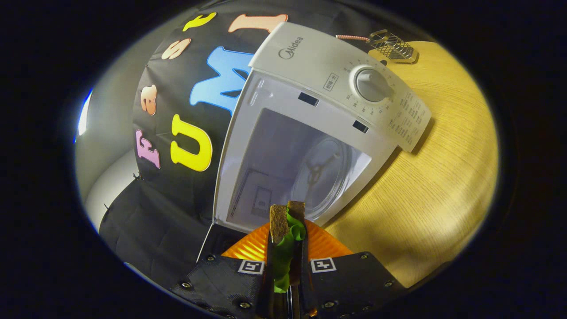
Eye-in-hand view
Q1. Which one is closer up, pixel (225, 67) or pixel (361, 228)?
A1. pixel (361, 228)

Q2. Is pixel (283, 231) nearer to the camera than pixel (394, 229), or the other way round?
A2. pixel (283, 231)

Q3. Identify whichever of pixel (377, 105) and pixel (361, 224) lies farther from the camera.
A3. pixel (361, 224)

